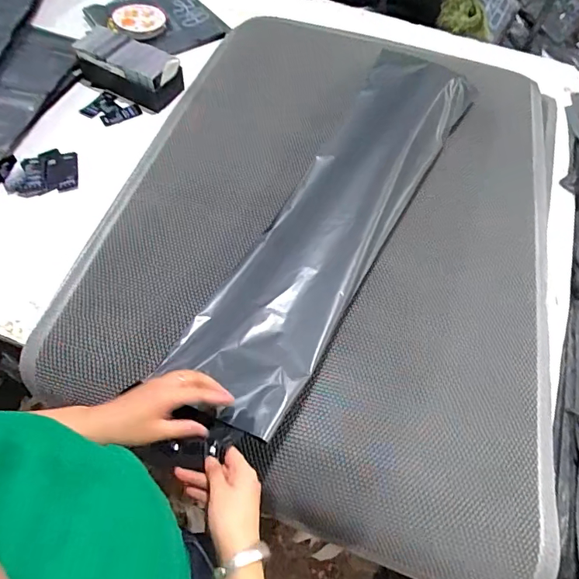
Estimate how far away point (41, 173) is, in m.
0.869
